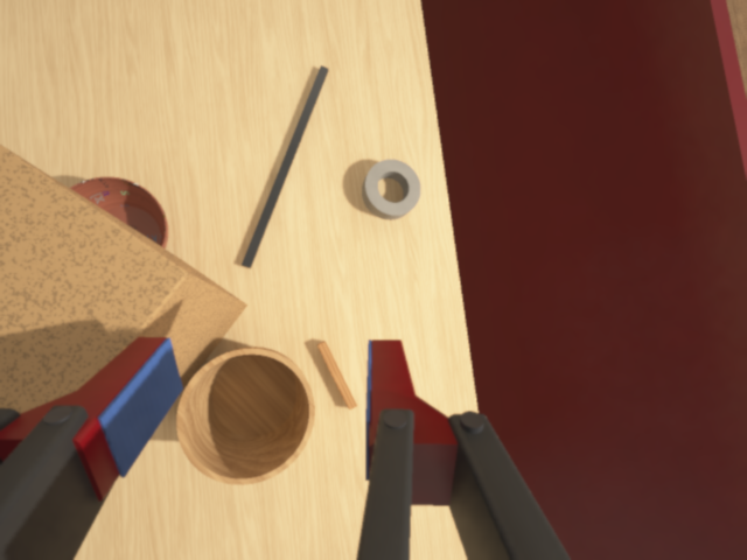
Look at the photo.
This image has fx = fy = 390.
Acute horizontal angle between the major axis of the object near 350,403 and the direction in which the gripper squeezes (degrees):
62
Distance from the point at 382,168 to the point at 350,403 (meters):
0.226
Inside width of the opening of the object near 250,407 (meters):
0.084
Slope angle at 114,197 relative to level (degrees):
62
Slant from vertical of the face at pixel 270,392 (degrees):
90
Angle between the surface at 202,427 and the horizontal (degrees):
86
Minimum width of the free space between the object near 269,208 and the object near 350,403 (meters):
0.094
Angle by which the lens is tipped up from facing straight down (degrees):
15
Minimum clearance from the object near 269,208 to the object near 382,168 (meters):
0.071
